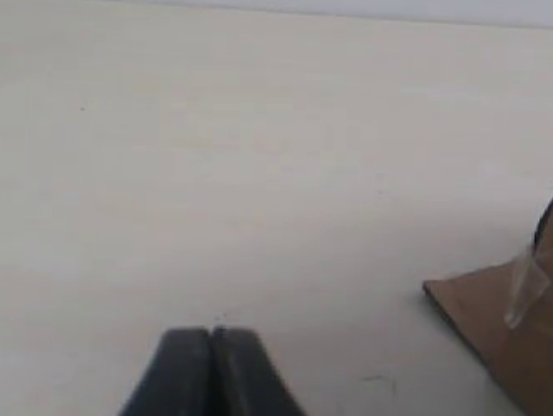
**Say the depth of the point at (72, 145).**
Roughly 18.6 inches from the viewpoint.

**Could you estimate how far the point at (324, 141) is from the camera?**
It's 19.7 inches away.

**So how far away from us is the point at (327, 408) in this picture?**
About 13.3 inches from the camera.

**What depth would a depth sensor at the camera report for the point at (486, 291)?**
15.5 inches or so.

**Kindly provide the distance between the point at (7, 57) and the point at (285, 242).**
approx 10.3 inches

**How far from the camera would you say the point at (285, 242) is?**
16.5 inches, roughly.

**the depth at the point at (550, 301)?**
The point at (550, 301) sits about 12.5 inches away.

